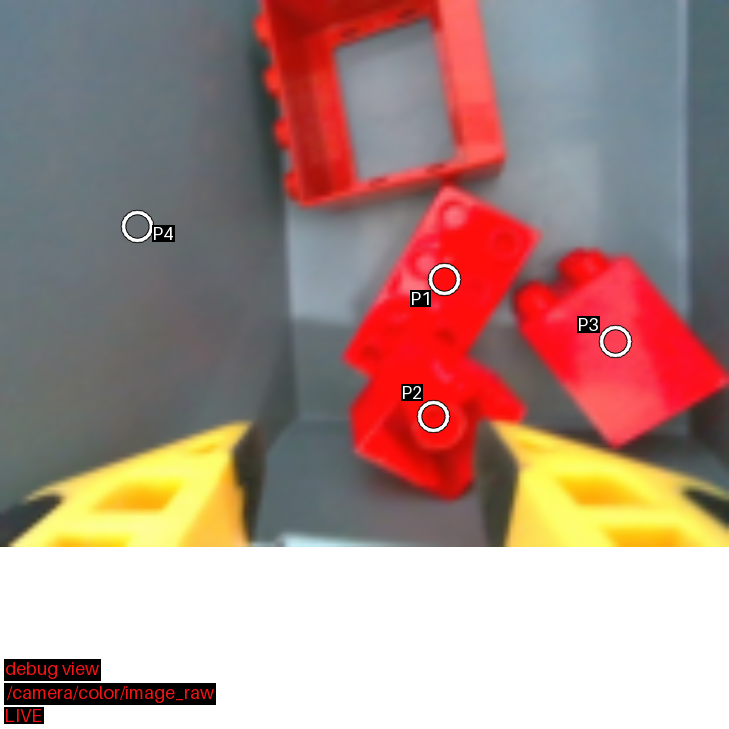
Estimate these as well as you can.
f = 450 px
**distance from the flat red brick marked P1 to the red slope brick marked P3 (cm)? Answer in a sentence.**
I get 4.6 centimeters.

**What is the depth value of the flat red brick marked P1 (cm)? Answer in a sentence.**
The flat red brick marked P1 sits about 13.0 centimeters away.

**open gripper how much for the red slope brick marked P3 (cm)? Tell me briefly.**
Close to 3.2 centimeters.

